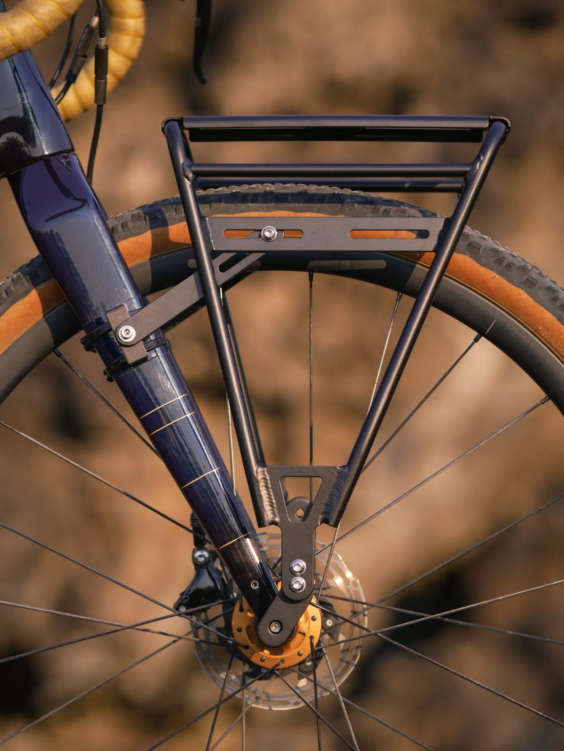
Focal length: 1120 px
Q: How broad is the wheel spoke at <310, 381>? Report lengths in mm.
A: 2 mm
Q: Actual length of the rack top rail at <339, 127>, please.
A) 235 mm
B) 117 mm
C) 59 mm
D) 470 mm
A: A)
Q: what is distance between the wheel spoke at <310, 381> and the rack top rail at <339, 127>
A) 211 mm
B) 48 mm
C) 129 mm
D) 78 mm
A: A)
